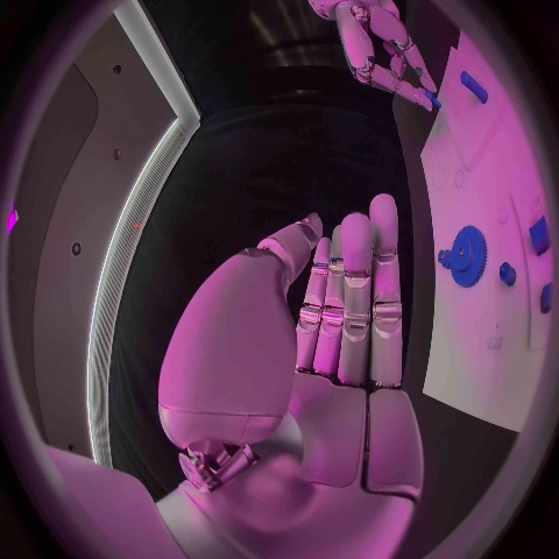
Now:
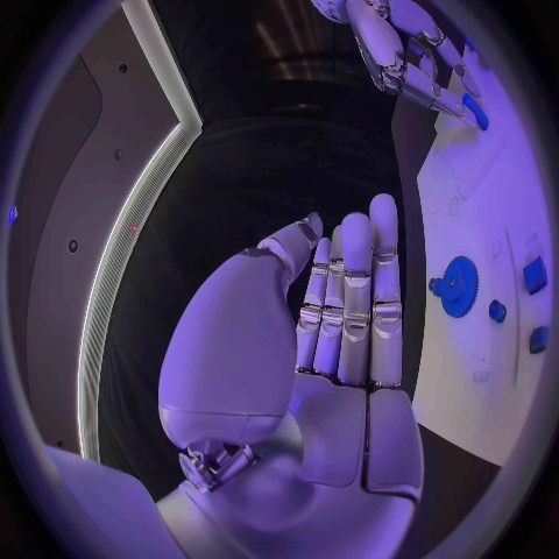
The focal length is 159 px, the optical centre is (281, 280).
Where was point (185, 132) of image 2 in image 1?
[183, 126]
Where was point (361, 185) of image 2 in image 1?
[364, 168]
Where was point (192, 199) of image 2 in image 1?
[194, 192]
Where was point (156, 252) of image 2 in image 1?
[160, 247]
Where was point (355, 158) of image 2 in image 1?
[357, 142]
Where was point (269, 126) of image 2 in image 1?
[268, 114]
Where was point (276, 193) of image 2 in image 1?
[279, 180]
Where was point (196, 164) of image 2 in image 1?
[196, 158]
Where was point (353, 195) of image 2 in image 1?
[356, 182]
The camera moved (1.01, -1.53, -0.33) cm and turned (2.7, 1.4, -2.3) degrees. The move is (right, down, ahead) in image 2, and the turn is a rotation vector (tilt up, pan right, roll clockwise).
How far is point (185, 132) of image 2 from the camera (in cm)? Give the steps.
In image 1: (183, 126)
Lens distortion: too large to triangulate
Depth ≈ 107.3 cm
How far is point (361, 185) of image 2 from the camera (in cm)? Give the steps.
In image 1: (364, 168)
Lens distortion: too large to triangulate
Depth ≈ 60.2 cm
